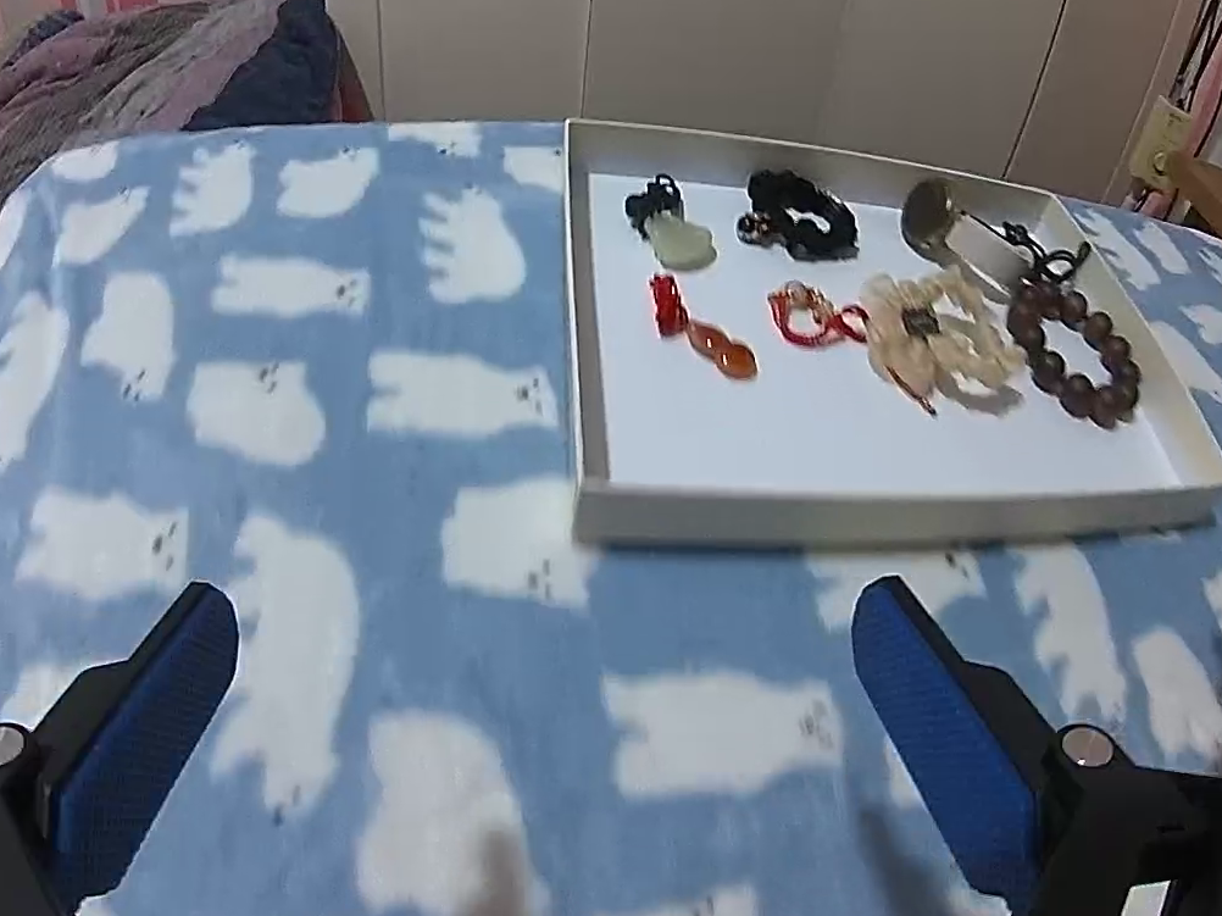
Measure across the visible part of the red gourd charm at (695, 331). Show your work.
Actual size ≈ 5.6 cm
Edge pixels: (651, 292), (748, 380)
Size in the image = sqrt((748 - 651)^2 + (380 - 292)^2) = 131 px
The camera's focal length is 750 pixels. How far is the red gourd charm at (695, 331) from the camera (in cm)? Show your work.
Depth = focal length * actual size / size in the image = 750 * 5.6 / 131 = 32.1 cm
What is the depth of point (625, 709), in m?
0.215
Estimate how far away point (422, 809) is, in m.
0.188
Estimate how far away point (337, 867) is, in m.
0.174
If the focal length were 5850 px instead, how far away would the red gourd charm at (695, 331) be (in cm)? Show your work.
Depth = focal length * actual size / size in the image = 5850 * 5.6 / 131 = 250.1 cm
